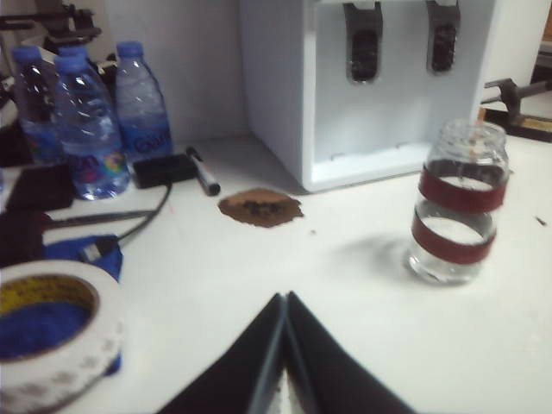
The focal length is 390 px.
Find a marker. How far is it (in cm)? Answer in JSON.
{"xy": [210, 185], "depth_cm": 50.0}
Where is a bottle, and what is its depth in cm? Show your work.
Pixel: (87, 120)
Edge pixels: (73, 56), (103, 198)
Size in the image = √((103 - 73)² + (198 - 56)²) = 145 px
True size ≈ 16.8 cm
Depth = focal length × true size / size in the image = 390 × 16.8 / 145 = 45.2 cm
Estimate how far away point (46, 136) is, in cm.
54.2
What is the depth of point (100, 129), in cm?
47.4
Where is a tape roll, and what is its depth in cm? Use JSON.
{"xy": [40, 379], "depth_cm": 24.8}
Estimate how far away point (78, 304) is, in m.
0.30
